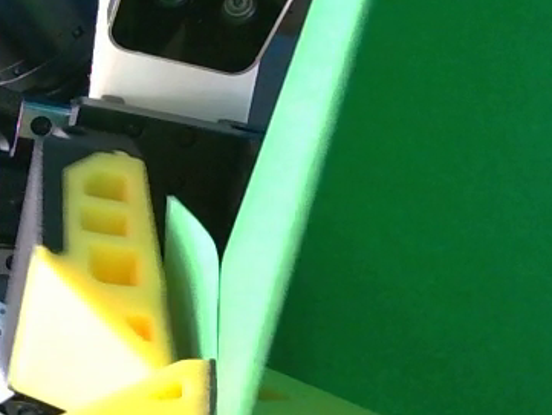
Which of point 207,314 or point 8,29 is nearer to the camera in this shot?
point 207,314

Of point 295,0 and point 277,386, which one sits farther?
point 295,0

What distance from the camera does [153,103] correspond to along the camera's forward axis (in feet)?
0.58

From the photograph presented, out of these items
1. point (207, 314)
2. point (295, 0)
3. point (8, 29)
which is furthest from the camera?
point (8, 29)

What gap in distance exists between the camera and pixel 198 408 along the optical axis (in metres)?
0.07

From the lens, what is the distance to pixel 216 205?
0.603ft

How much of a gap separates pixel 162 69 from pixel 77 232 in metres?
0.07

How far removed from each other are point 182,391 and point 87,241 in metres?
0.05

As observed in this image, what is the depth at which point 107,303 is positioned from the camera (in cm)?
11.2

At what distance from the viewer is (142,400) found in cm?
7.7

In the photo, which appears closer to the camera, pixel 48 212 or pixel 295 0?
pixel 48 212

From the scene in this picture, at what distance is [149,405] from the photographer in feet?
0.25

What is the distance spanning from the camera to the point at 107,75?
0.17 metres

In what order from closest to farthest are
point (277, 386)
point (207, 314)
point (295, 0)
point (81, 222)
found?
point (277, 386), point (207, 314), point (81, 222), point (295, 0)

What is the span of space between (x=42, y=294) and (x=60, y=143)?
0.04 metres

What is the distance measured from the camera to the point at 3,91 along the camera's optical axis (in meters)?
0.22

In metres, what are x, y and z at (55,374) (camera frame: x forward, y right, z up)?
(0.119, -0.045, -0.034)

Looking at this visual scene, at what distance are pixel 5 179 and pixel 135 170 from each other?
0.162 ft

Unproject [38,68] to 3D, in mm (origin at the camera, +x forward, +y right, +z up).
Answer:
(215, -89, 52)

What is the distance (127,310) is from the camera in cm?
11.3

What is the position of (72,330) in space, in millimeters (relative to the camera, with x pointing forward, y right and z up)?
(114, -39, -24)

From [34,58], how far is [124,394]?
0.17m

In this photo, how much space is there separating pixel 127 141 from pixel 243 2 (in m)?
0.05
